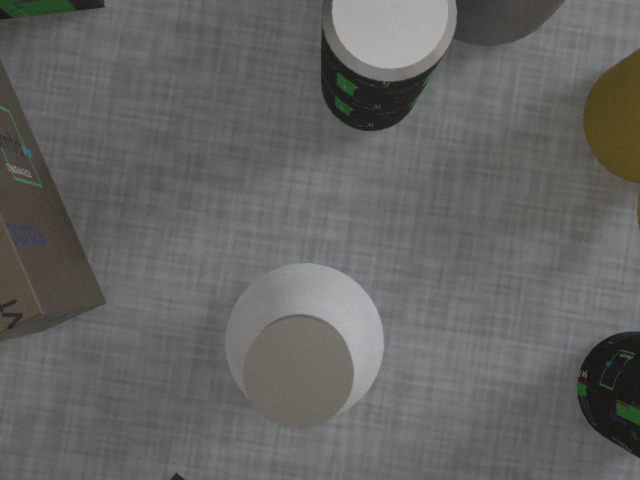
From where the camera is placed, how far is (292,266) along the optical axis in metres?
0.324

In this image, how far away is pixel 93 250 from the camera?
46.5 centimetres

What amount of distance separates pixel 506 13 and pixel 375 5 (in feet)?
0.332

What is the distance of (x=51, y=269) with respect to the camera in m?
0.394

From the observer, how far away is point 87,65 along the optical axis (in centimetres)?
46.8

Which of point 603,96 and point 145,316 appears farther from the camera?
point 145,316

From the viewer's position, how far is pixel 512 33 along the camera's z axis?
446 mm

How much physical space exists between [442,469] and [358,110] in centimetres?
19.7

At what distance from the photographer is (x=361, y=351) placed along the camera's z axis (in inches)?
11.74

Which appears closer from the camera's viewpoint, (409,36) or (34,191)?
(409,36)

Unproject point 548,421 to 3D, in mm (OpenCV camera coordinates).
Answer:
(123, 97, 462)

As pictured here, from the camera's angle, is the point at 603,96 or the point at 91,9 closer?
the point at 603,96

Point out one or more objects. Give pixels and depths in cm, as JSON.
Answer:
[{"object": "can", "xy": [381, 56], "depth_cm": 33.3}]

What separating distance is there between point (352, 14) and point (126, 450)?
0.868 feet

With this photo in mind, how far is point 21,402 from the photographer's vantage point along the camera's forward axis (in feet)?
1.516

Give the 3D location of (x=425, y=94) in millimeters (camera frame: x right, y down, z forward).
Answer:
(57, -79, 467)

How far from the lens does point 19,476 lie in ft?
1.513

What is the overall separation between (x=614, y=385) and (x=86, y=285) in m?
0.263
